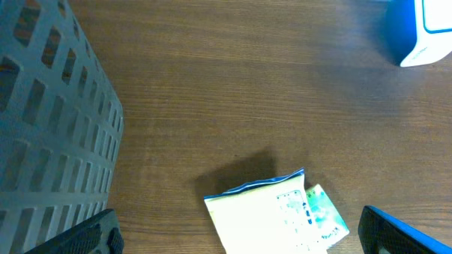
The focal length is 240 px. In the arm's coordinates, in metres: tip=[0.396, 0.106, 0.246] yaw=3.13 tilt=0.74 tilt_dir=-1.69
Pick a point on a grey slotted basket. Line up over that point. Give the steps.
Grey slotted basket: pixel (62, 112)
Spot straight below the gripper: (222, 210)
Gap right in the picture ≈ -0.131 m
Gap up in the picture ≈ 0.074 m
Picture right, in the arm's axes = (cos(yaw), sin(yaw)) = (cos(3.13), sin(3.13)) = (-1.000, 0.012)
Picture up, in the arm's axes = (-sin(yaw), cos(yaw)) = (-0.012, -1.000)
Move = gap right × picture right + gap up × picture up = -0.131 × (-1.000, 0.012) + 0.074 × (-0.012, -1.000) = (0.130, -0.076) m
New position = tip + move = (0.396, 0.106) + (0.130, -0.076) = (0.526, 0.030) m
Length of the move = √(0.130² + (-0.076)²) = 0.151 m
Lined up before the move (within 0.02 m)? 0.151 ≥ 0.02, so no
